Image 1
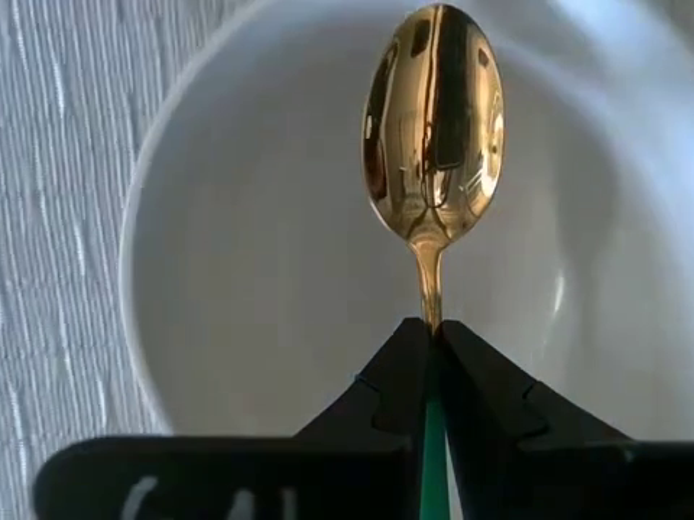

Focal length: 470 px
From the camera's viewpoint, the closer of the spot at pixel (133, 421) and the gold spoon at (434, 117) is the gold spoon at (434, 117).
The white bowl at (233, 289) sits 6.7 in from the camera.
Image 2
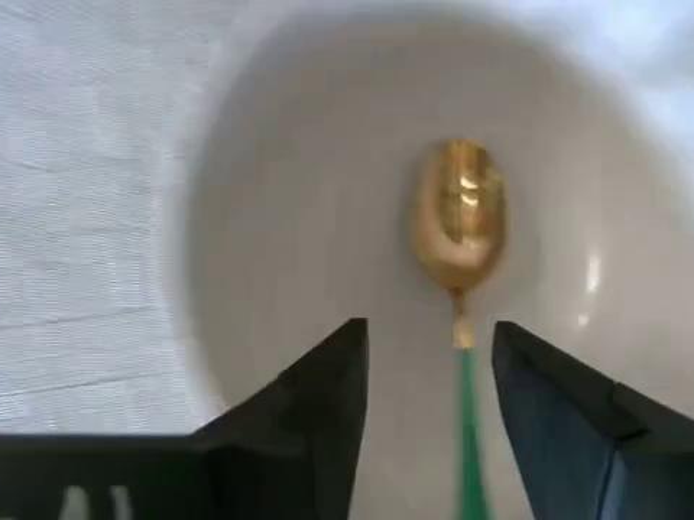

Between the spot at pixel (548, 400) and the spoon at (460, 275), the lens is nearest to the spot at pixel (548, 400).
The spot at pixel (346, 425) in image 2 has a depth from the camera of 3.1 in.
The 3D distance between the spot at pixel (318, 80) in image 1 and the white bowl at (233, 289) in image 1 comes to 3.2 in.
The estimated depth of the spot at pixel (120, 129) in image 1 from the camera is 6.7 in.
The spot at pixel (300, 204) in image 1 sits 6.9 in from the camera.
